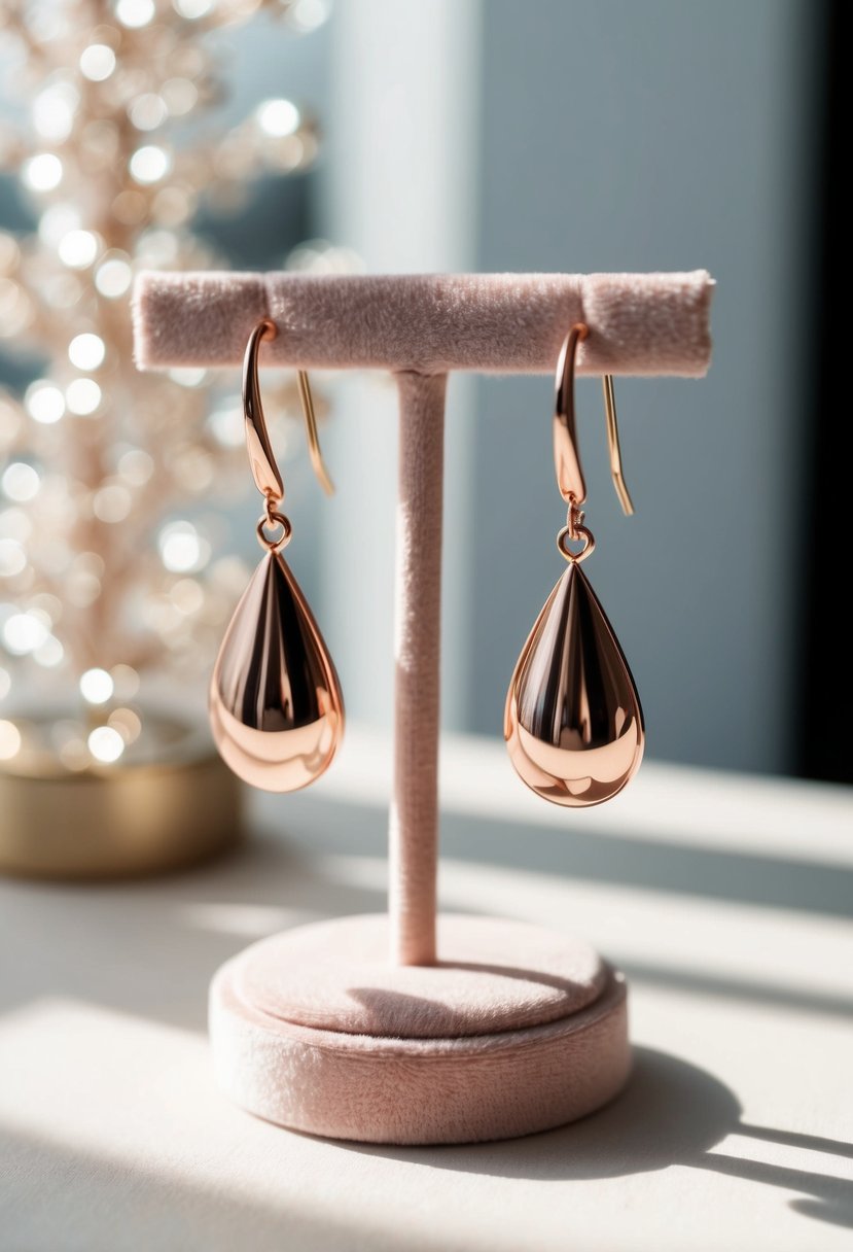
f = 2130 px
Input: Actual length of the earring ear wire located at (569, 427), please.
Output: 0.017 m end to end.
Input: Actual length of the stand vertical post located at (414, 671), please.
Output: 0.062 m end to end.
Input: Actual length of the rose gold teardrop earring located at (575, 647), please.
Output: 0.046 m end to end.
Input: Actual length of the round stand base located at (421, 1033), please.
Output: 0.042 m end to end.
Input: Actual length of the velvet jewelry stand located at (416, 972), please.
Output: 0.087 m end to end.
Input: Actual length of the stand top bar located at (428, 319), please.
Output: 0.057 m end to end.
